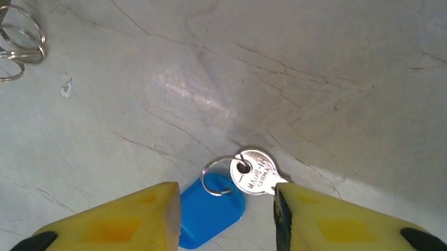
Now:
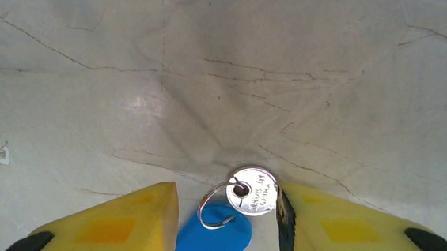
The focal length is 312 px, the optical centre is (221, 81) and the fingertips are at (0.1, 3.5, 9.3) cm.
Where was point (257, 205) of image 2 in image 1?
[254, 186]
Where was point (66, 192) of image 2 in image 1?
[104, 132]
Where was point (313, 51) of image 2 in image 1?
[331, 58]
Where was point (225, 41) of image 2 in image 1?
[258, 33]
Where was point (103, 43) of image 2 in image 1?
[161, 15]
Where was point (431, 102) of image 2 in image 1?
[433, 129]
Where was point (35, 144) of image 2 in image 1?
[91, 86]
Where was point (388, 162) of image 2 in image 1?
[381, 177]
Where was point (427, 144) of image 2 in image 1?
[423, 170]
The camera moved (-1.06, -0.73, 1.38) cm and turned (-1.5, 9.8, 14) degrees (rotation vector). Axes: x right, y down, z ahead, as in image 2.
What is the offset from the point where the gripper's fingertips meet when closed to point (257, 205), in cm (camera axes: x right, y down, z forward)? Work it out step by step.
Same point in image 1: (254, 186)
Lens distortion: small
With the camera's turn undone = (254, 186) rotated by (1.5, -9.8, -14) degrees = (224, 172)
Shift in x = 224 − 257 = -33 px
Pixels from centre = 224 − 221 = 3 px
Depth = (focal length × move right − pixels from centre × move ahead) ÷ shift = (312 × (-1.06) − 3 × 1.38) ÷ (-33) = (-330.72 − 4.14) ÷ (-33) = -334.86 ÷ (-33) = 10.1 cm
Right of the camera = (x − centre x) × depth ÷ focal length = (257 − 221) × 10.1 ÷ 312 = 1.2 cm
Down from the camera = (y − centre y) × depth ÷ focal length = (205 − 81) × 10.1 ÷ 312 = 4.0 cm
From the fingertips = (right, down, depth) − fingertips = (1.2, 4.0, 10.1) − (0.1, 3.5, 9.3) = (1.1, 0.5, 0.8) cm
Between the fingers? maybe
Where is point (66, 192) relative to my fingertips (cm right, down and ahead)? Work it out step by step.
Same point in image 1: (104, 132)
Lens distortion: small
With the camera's turn undone = (104, 132) rotated by (1.5, -9.8, -14) degrees = (56, 163)
Shift in y = 163 − 192 = -29 px
Pixels from centre = 163 − 81 = 82 px
Depth = (focal length × move down − pixels from centre × move ahead) ÷ shift = (312 × (-0.73) − 82 × 1.38) ÷ (-29) = (-227.76 − 113.16) ÷ (-29) = -340.92 ÷ (-29) = 11.8 cm
Right of the camera = (x − centre x) × depth ÷ focal length = (66 − 221) × 11.8 ÷ 312 = -5.9 cm
Down from the camera = (y − centre y) × depth ÷ focal length = (192 − 81) × 11.8 ÷ 312 = 4.2 cm
From the fingertips = (right, down, depth) − fingertips = (-5.9, 4.2, 11.8) − (0.1, 3.5, 9.3) = (-6.0, 0.7, 2.5) cm
Between the fingers? no
